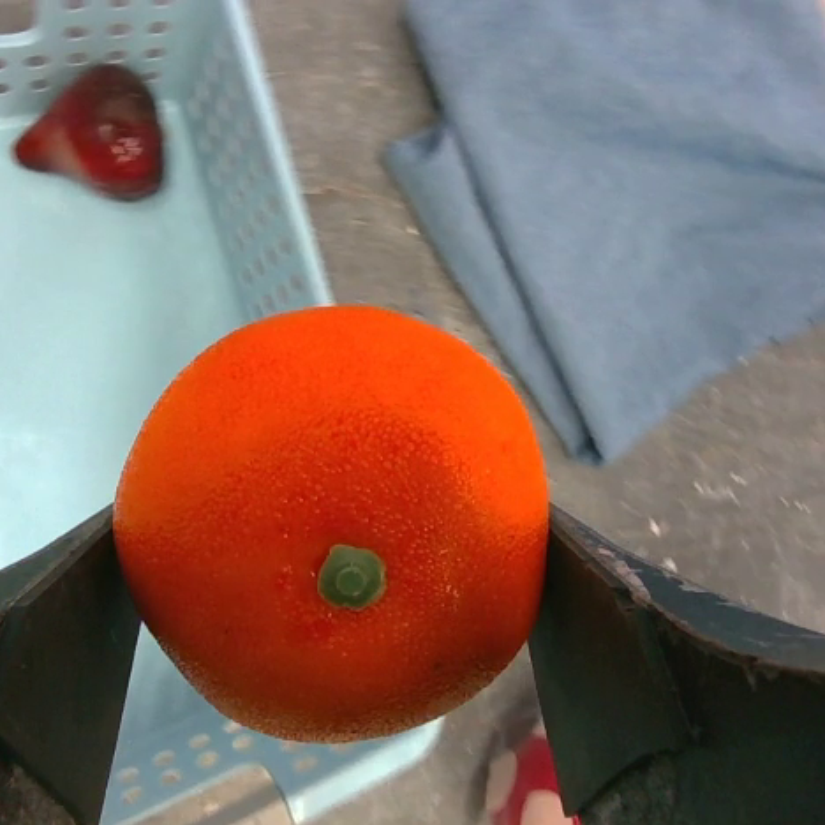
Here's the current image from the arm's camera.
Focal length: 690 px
Operator: Is the orange toy fruit at [328, 512] less than 3.2 centimetres in width? True or false?
Robot: False.
Operator: If the red fruit at [97, 136] stays put, which way does the orange toy fruit at [328, 512] go to reach it, right or left?
Robot: Left.
Operator: In the image, is the red fruit at [97, 136] up or down from the orange toy fruit at [328, 512]?
Robot: Up.
